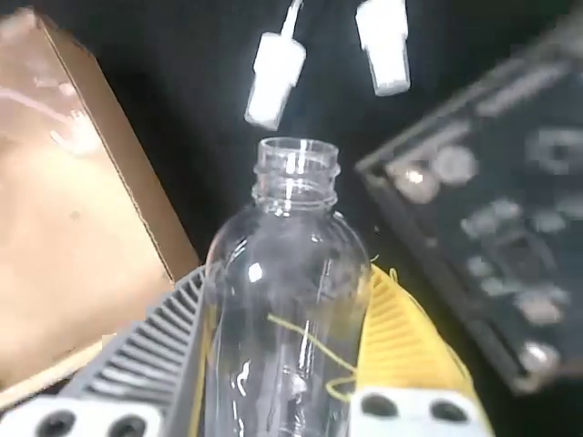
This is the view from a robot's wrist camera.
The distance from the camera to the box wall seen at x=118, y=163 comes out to 18.9 centimeters.
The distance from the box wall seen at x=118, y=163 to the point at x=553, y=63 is 21.9 centimeters.
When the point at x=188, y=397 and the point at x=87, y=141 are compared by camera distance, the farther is the point at x=87, y=141.
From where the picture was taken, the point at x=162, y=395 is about 8.1 centimeters away.
